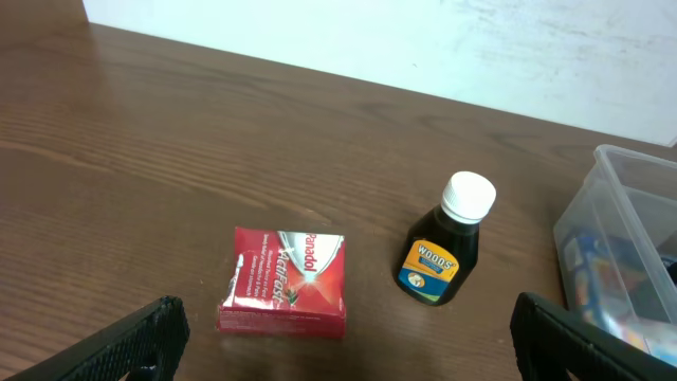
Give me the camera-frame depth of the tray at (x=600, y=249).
27.7 centimetres

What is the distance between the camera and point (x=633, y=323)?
22.8 centimetres

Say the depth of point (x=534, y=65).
53.3 centimetres

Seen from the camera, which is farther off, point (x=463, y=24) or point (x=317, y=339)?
point (x=463, y=24)

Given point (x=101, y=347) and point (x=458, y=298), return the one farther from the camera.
point (x=458, y=298)

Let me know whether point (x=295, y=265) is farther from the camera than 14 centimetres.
yes

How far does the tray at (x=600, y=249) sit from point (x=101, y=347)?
33.4 centimetres

